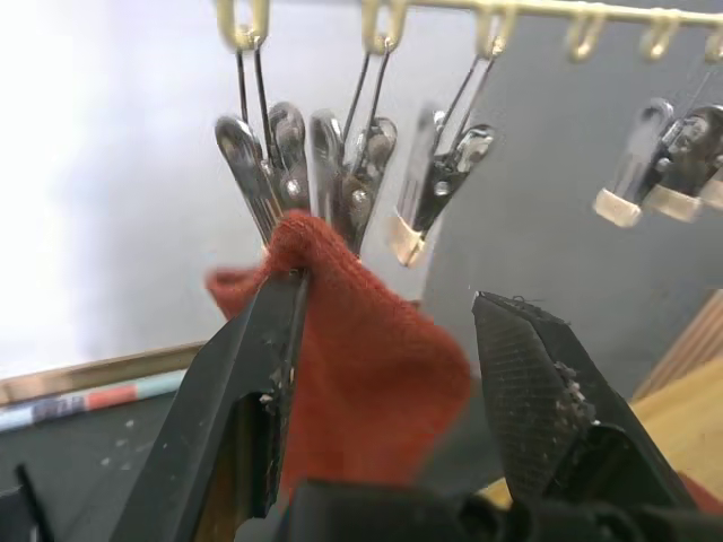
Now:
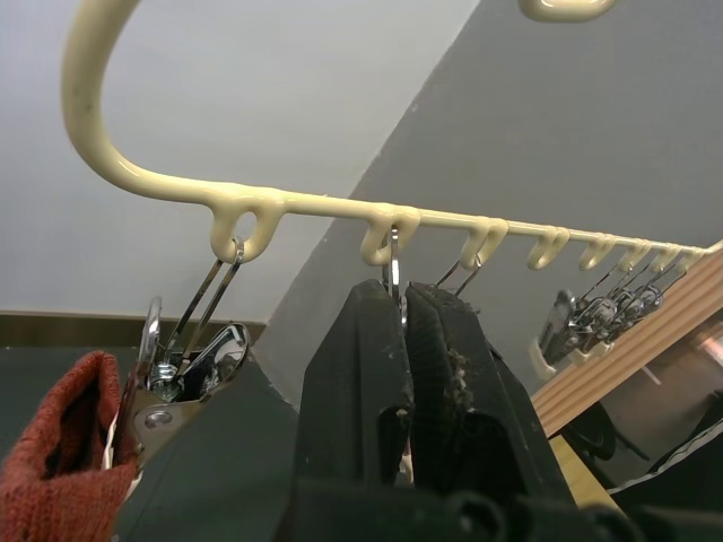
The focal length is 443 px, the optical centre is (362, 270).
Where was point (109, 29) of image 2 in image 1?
out of view
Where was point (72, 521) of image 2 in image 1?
on the gripper
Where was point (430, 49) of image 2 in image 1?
out of view
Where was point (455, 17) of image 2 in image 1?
out of view
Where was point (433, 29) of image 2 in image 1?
out of view
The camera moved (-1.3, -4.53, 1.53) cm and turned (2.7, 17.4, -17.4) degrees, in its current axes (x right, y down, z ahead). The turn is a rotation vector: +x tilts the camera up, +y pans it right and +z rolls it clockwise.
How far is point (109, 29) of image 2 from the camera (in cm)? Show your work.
Same point in image 1: out of view, so can't triangulate
Estimated depth ≈ 7.3 cm
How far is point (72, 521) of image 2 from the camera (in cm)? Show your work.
Same point in image 1: it moves with the camera, so can't triangulate
Estimated depth ≈ 11.9 cm
